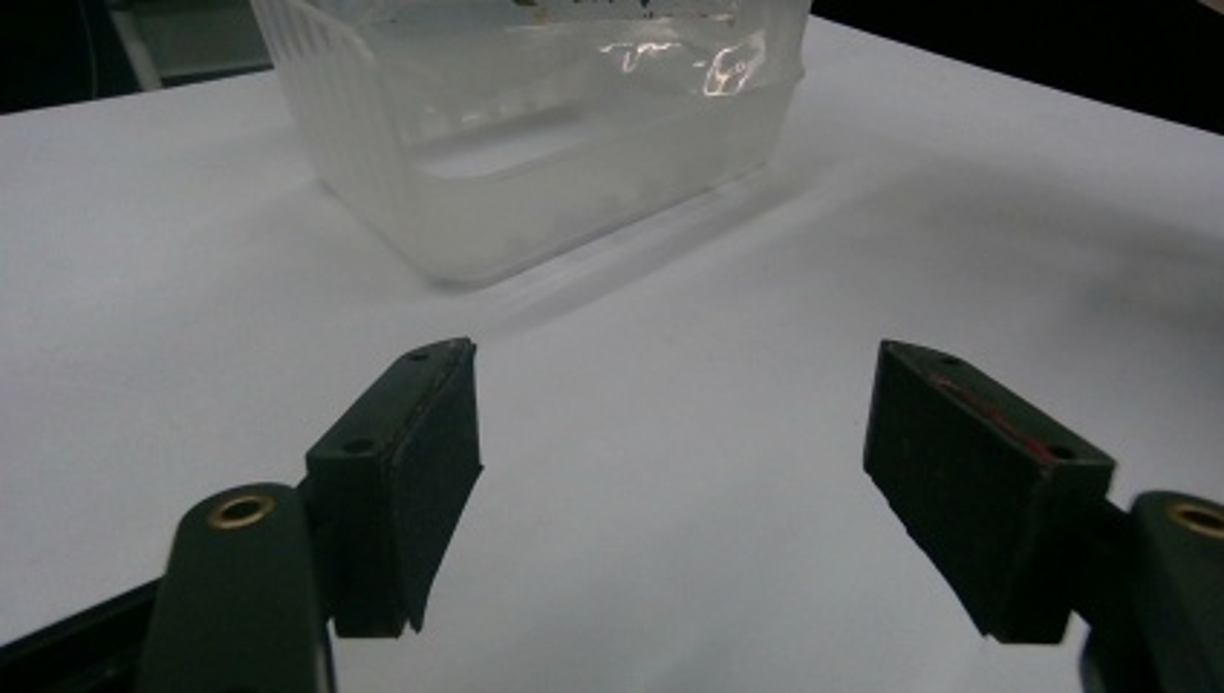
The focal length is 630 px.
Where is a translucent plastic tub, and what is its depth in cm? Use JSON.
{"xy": [512, 122], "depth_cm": 36.0}
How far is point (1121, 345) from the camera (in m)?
0.261
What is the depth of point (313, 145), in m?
0.275
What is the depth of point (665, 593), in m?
0.165
